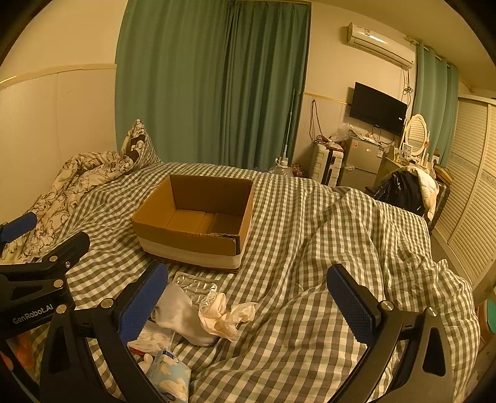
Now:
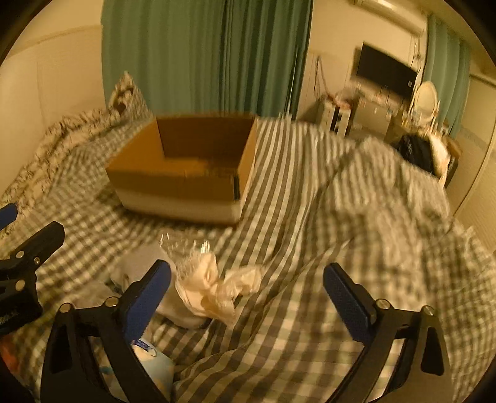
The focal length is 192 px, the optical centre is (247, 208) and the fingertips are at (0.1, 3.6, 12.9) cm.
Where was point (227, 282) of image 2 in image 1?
[233, 313]
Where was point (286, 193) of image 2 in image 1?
[277, 244]
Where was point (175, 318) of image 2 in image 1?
[193, 337]
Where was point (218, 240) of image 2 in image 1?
[223, 282]
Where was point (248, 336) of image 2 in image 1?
[245, 350]
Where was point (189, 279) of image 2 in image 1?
[208, 310]
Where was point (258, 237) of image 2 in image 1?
[253, 281]
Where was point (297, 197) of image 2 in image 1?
[285, 248]
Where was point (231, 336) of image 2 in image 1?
[233, 351]
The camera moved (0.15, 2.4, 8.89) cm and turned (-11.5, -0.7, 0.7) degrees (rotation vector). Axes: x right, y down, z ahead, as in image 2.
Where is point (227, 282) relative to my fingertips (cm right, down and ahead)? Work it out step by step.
Same point in image 1: (233, 313)
Lens distortion: too large to triangulate
Estimated depth ~ 16.9 cm
Right of the camera ~ -1.9 cm
Down from the camera ~ 7.0 cm
From the fingertips = (right, down, depth) - fingertips = (-1.9, 7.0, 16.9) - (0.1, 3.6, 12.9) = (-2.0, 3.4, 4.0) cm
Between the fingers? no
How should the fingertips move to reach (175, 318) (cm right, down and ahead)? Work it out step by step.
Same point in image 1: (193, 337)
Lens distortion: too large to triangulate
Estimated depth ~ 17.6 cm
Right of the camera ~ -8.0 cm
Down from the camera ~ 12.2 cm
From the fingertips = (right, down, depth) - fingertips = (-8.0, 12.2, 17.6) - (0.1, 3.6, 12.9) = (-8.1, 8.6, 4.7) cm
Between the fingers? no
